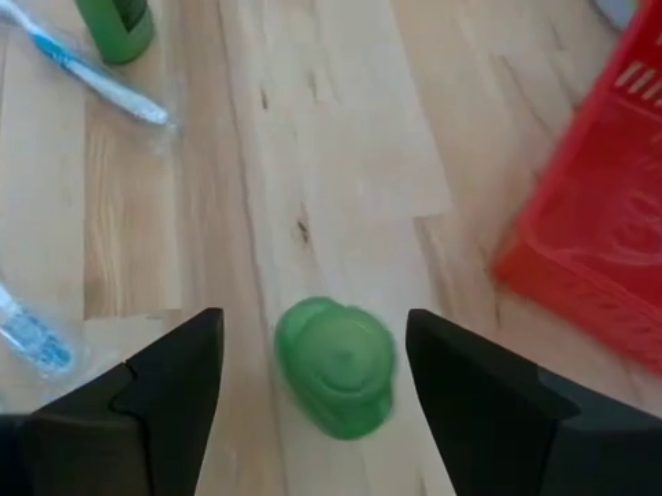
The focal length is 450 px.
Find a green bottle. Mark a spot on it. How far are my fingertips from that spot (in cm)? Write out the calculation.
Where the fingertips would meet: at (317, 326), depth ≈ 10.9 cm
Green bottle: at (335, 349), depth ≈ 9.3 cm
Ahead = object depth − fingertip depth = 9.3 − 10.9 = -1.6 cm
Right of the fingertips ≈ 0.2 cm
Down from the fingertips ≈ 0.2 cm
Total distance = √(ahead² + right² + down²) = √((-1.6)² + 0.2² + 0.2²) = 1.6 cm
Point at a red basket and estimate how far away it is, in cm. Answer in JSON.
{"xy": [608, 254], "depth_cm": 20.0}
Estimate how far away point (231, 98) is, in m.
0.23
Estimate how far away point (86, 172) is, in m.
0.22
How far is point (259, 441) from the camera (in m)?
0.18
